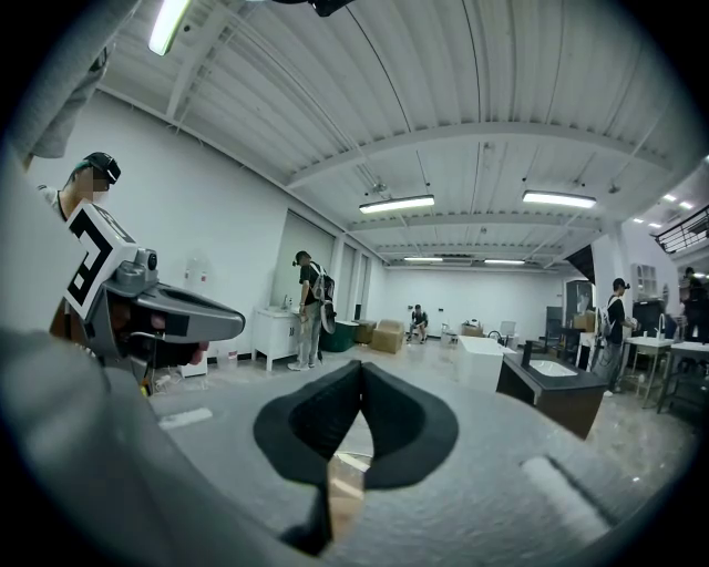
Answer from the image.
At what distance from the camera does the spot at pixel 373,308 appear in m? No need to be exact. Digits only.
5.7
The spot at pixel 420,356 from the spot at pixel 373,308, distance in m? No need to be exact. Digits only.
2.4
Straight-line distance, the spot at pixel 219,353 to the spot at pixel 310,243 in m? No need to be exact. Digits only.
2.7
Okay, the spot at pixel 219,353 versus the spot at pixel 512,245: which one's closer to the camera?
spot at pixel 219,353
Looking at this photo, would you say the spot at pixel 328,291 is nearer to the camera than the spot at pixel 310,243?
yes
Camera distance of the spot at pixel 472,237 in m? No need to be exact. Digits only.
3.9
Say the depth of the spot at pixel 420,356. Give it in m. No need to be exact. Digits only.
3.6
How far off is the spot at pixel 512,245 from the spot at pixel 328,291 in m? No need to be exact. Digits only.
5.1
